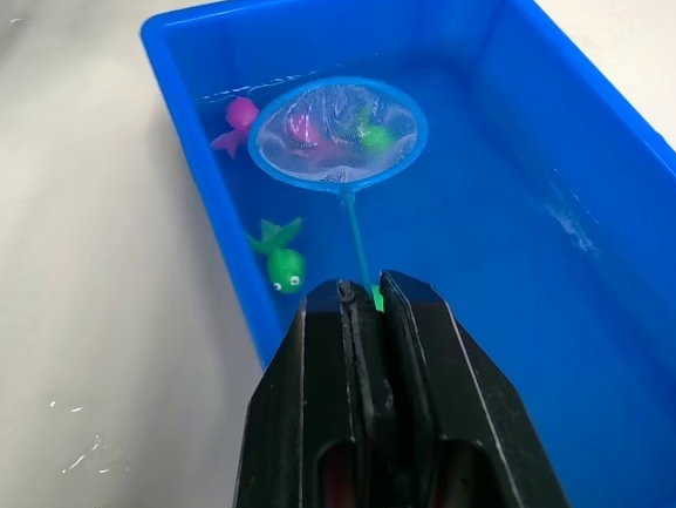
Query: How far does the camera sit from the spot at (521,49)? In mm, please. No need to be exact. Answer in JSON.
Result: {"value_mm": 242}
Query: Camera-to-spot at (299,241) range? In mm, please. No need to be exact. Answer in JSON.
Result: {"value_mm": 236}
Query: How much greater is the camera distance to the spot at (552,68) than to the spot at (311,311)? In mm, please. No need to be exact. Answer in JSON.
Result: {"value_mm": 155}
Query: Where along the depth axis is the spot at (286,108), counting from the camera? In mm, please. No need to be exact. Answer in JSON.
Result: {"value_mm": 198}
